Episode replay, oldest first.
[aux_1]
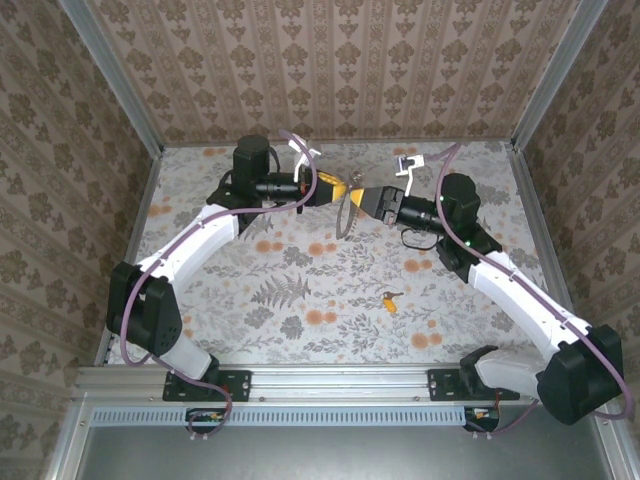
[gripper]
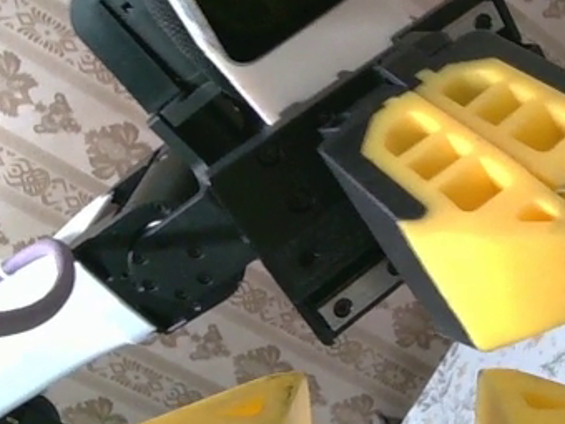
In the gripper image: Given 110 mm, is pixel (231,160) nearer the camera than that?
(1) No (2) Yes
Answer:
1
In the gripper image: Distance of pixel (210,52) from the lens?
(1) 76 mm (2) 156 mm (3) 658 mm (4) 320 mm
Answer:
2
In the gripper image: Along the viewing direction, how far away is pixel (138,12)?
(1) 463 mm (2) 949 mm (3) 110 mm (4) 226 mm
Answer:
4
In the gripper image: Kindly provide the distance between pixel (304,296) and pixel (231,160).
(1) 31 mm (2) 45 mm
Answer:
2
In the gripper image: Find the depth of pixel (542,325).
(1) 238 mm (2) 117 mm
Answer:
2
